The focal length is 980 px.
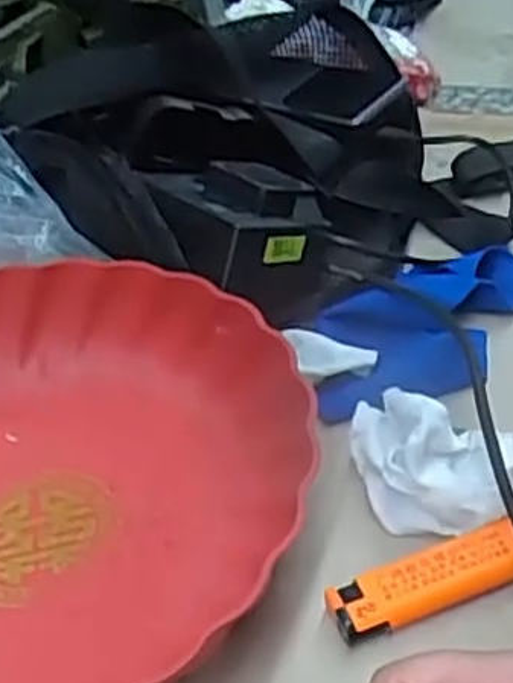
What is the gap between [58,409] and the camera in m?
0.463

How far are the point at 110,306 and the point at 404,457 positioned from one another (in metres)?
0.166

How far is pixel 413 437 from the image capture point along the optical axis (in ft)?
1.262

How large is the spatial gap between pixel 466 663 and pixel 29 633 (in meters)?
0.185

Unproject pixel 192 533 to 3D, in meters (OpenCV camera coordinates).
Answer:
(-0.026, 0.079, 0.398)

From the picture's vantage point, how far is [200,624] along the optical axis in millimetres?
364

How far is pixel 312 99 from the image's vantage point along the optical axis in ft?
1.888

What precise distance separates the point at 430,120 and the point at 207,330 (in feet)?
0.942

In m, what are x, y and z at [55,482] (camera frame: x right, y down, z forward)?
(-0.088, 0.063, 0.432)

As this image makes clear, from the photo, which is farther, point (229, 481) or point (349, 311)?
point (349, 311)

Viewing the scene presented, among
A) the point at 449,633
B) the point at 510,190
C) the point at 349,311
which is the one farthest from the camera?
the point at 510,190

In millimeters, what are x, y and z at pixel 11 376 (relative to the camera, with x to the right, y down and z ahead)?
(-118, 18, 482)

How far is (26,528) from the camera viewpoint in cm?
41.5

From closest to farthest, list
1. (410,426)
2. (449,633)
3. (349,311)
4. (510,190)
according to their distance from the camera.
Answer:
(449,633) < (410,426) < (349,311) < (510,190)

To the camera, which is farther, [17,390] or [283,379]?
[17,390]

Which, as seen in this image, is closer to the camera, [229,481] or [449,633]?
[449,633]

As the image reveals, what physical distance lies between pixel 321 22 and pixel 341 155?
10.9 cm

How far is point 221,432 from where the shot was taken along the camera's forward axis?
42.4 centimetres

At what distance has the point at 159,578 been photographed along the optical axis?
1.269 feet

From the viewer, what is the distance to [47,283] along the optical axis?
0.486 meters

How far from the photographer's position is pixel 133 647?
36.2cm

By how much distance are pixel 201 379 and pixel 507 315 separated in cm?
15.6

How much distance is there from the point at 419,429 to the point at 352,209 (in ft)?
0.595
